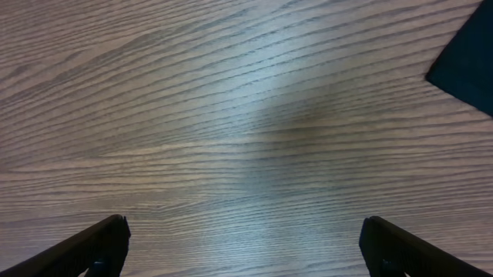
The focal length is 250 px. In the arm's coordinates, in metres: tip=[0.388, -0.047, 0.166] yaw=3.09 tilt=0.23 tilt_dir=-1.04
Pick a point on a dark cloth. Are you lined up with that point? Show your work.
Dark cloth: pixel (461, 71)
Spot straight below the gripper: (266, 132)
Offset right in the picture ≈ 0.171 m
Offset up in the picture ≈ 0.063 m
Picture right, in the arm's axes = (cos(yaw), sin(yaw)) = (cos(3.09), sin(3.09)) = (-0.999, 0.052)
Picture up, in the arm's axes = (-sin(yaw), cos(yaw)) = (-0.052, -0.999)
Move = offset right × picture right + offset up × picture up = 0.171 × (-0.999, 0.052) + 0.063 × (-0.052, -0.999) = (-0.174, -0.054) m
New position = tip + move = (0.388, -0.047) + (-0.174, -0.054) = (0.214, -0.101) m
Distance to move = √((-0.174)² + (-0.054)²) = 0.182 m
Lined up (within 0.02 m)? 0.182 ≥ 0.02, so no
